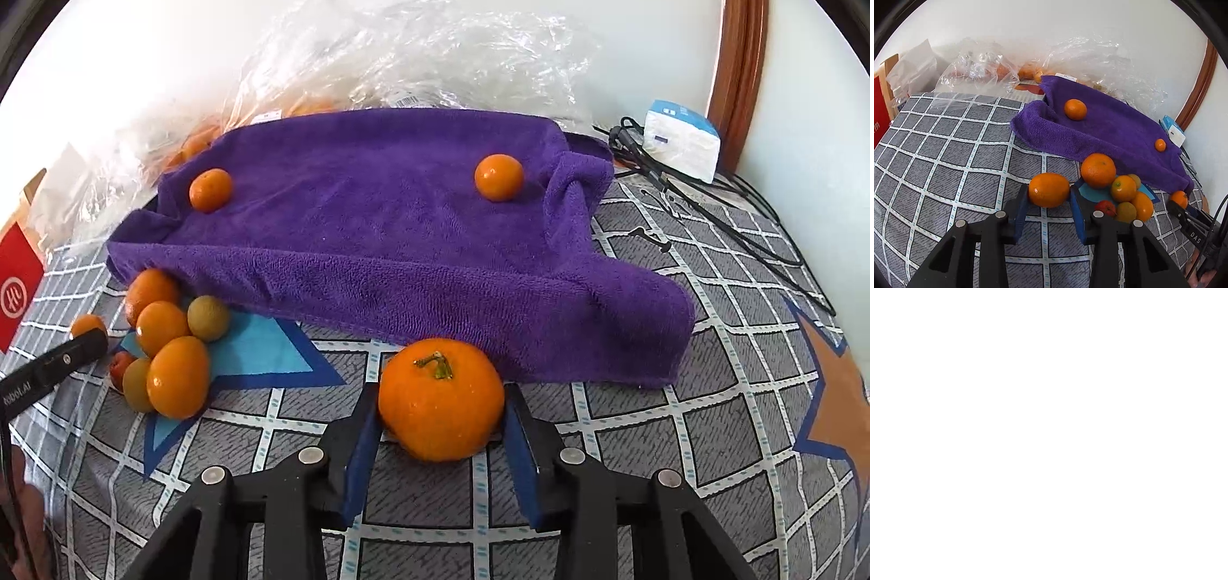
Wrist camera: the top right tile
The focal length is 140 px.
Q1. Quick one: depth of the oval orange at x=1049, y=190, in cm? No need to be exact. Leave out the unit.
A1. 10

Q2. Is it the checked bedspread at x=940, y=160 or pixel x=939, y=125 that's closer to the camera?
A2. checked bedspread at x=940, y=160

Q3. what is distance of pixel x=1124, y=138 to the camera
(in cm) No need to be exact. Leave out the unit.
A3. 23

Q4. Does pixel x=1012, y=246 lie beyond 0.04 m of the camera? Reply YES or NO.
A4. YES.

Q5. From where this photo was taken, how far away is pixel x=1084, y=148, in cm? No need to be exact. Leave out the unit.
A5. 15

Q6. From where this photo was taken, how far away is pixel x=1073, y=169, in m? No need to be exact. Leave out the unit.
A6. 0.16

